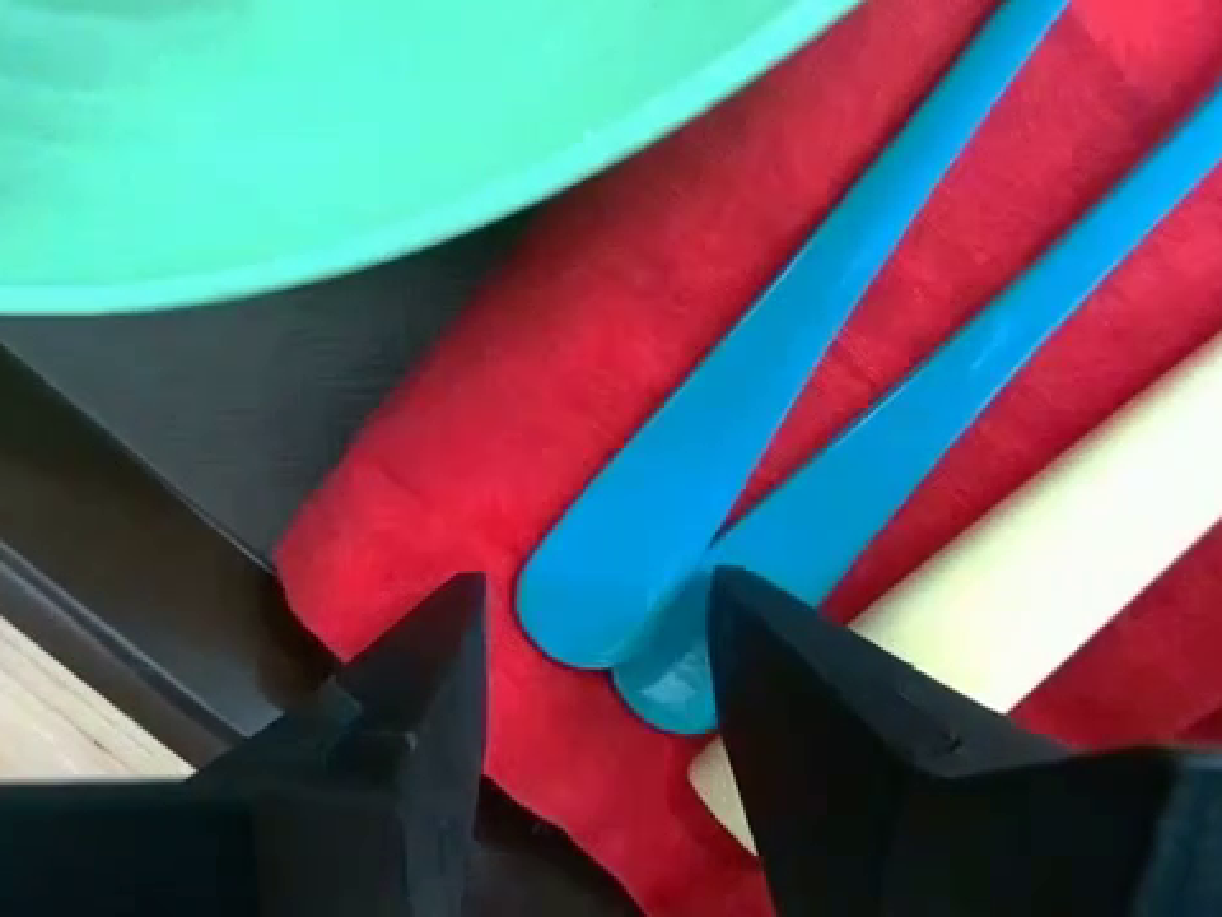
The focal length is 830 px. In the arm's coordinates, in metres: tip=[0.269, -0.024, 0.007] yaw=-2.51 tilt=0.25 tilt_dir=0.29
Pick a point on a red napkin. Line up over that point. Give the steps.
Red napkin: pixel (645, 258)
Where the gripper would land: (600, 585)
Offset right in the image ≈ 0.004 m
Offset up in the image ≈ 0.044 m
Image right, in the arm's axes = (cos(yaw), sin(yaw)) = (cos(-2.51), sin(-2.51)) = (-0.807, -0.590)
Image up, in the arm's axes = (-sin(yaw), cos(yaw)) = (0.590, -0.807)
Move = offset right * image right + offset up * image up = 0.004 * (-0.807, -0.590) + 0.044 * (0.590, -0.807) = (0.023, -0.038) m
Goal = tip + move = (0.269, -0.024) + (0.023, -0.038) = (0.292, -0.062) m
Length of the move = sqrt(0.023^2 + (-0.038)^2) = 0.044 m
Lined up to begin with (within 0.02 m)? 0.044 >= 0.02, so no
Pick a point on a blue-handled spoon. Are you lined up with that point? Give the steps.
Blue-handled spoon: pixel (798, 538)
Where the gripper would land: (600, 585)
Offset right in the image ≈ 0.025 m
Offset up in the image ≈ 0.008 m
Image right, in the arm's axes = (cos(yaw), sin(yaw)) = (cos(-2.51), sin(-2.51)) = (-0.807, -0.590)
Image up, in the arm's axes = (-sin(yaw), cos(yaw)) = (0.590, -0.807)
Move = offset right * image right + offset up * image up = 0.025 * (-0.807, -0.590) + 0.008 * (0.590, -0.807) = (-0.015, -0.021) m
Goal = tip + move = (0.269, -0.024) + (-0.015, -0.021) = (0.254, -0.045) m
Length of the move = sqrt((-0.015)^2 + (-0.021)^2) = 0.026 m
Lined up (within 0.02 m)? 0.026 >= 0.02, so no
